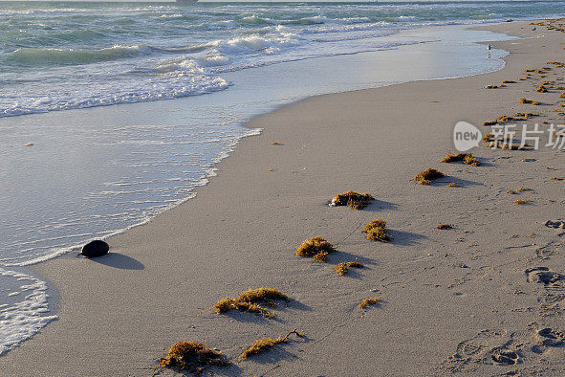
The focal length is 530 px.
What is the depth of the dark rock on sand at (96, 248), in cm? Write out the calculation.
Edge pixels: (80, 253), (109, 247)
Real size ≈ 22.2 cm
Apparent size = √((109 − 80)² + (253 − 247)²) = 30 px
Depth = focal length × real size / apparent size = 530 × 22.2 / 30 = 392.2 cm
